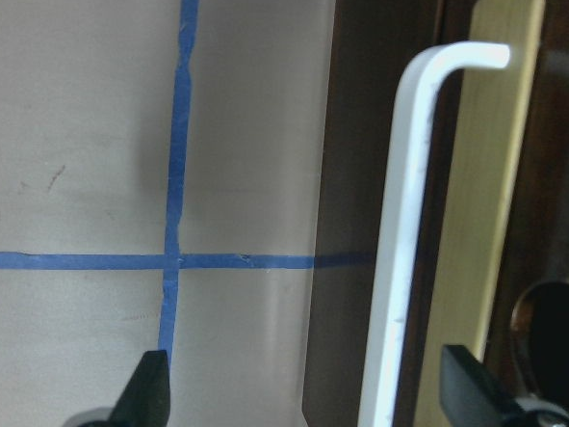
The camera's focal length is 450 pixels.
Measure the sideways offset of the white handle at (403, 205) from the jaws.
3.3 cm to the right

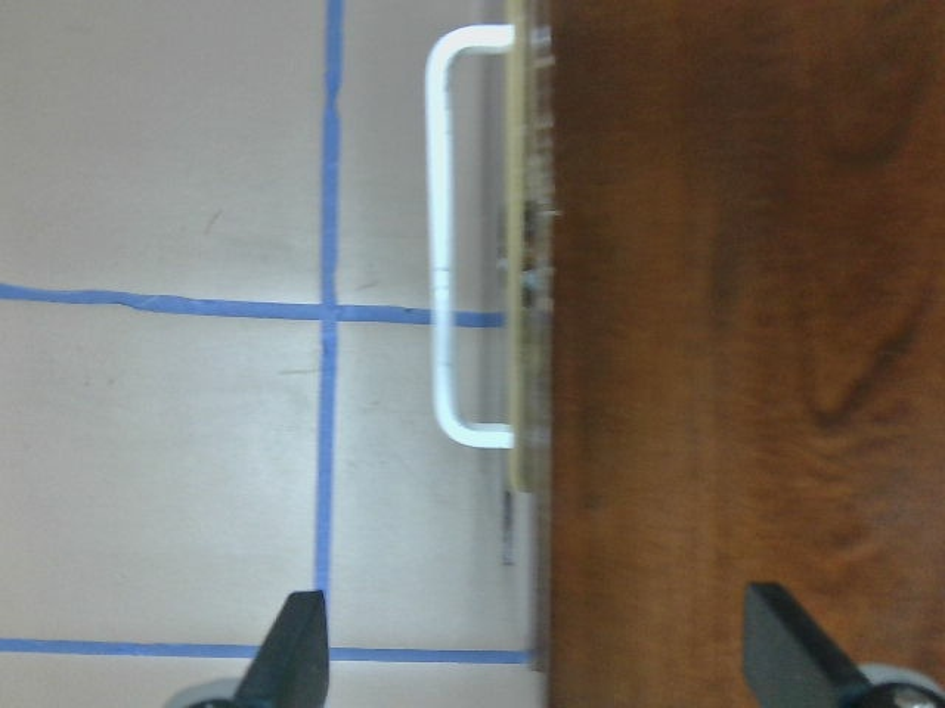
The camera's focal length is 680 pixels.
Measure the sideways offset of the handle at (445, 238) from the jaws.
2.9 cm to the left

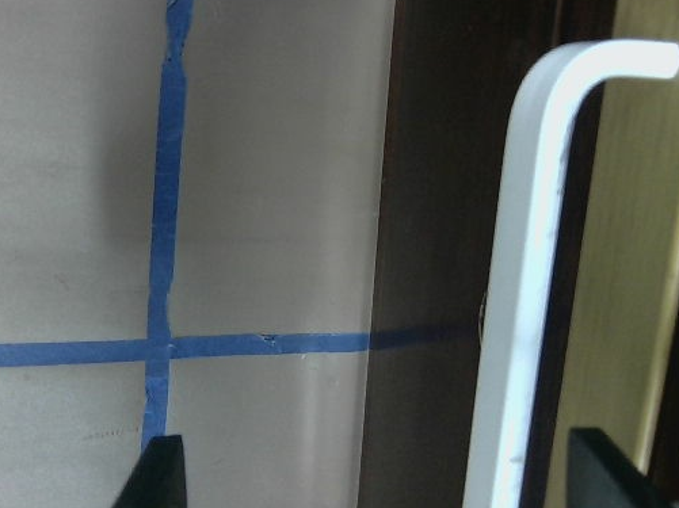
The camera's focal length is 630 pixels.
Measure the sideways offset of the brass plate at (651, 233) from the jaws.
5.8 cm to the right

